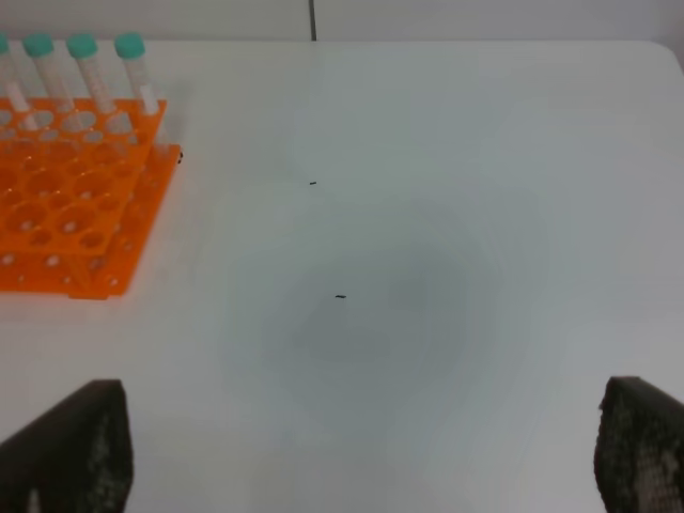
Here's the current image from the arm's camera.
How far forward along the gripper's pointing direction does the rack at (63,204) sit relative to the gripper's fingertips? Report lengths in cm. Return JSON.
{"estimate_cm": 35.2}
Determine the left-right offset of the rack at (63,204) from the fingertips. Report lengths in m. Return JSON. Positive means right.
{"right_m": -0.203}
